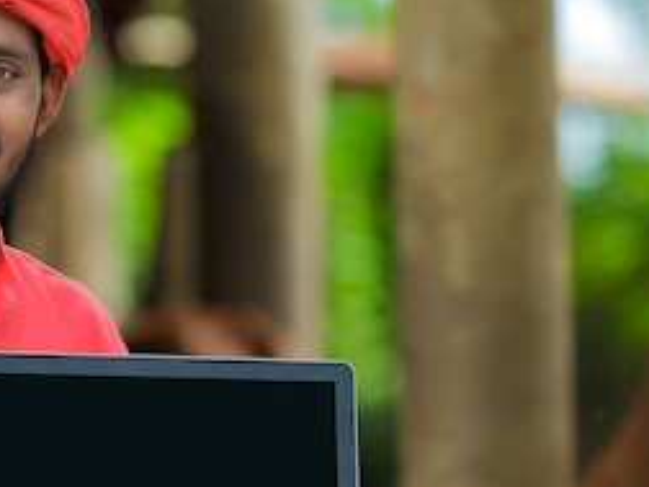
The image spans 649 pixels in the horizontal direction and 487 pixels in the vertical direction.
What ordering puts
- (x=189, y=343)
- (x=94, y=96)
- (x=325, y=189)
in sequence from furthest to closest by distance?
1. (x=325, y=189)
2. (x=94, y=96)
3. (x=189, y=343)

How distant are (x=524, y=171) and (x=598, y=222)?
1854 cm

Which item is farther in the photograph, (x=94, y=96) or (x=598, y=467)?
(x=94, y=96)

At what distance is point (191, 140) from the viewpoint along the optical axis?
15982 mm

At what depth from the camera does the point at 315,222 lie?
15.9m

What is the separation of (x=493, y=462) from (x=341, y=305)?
2074cm

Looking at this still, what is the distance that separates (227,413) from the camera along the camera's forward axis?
17.8 ft

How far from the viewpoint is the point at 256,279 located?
15.9m

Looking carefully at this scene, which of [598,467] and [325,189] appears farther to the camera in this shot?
[325,189]

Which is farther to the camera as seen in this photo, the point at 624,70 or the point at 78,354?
the point at 624,70

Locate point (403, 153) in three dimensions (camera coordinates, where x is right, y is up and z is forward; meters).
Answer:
(0.18, 0.20, 11.00)

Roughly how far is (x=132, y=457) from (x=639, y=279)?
23.3 meters

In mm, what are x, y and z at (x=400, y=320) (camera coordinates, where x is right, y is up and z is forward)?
(174, -177, 11078)

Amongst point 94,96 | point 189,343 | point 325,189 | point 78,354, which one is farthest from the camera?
point 325,189

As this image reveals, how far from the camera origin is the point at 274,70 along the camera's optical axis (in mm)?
15525

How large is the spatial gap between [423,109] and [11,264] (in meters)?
4.78

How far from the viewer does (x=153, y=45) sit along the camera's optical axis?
1092 inches

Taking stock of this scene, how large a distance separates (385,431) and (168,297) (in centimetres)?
875

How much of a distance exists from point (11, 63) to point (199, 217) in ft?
34.0

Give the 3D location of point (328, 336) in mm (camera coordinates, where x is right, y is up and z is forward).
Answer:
(25, -601, 31381)

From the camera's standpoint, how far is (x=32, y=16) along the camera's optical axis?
19.0 feet

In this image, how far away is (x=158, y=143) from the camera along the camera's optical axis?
3725cm

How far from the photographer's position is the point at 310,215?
15.8m
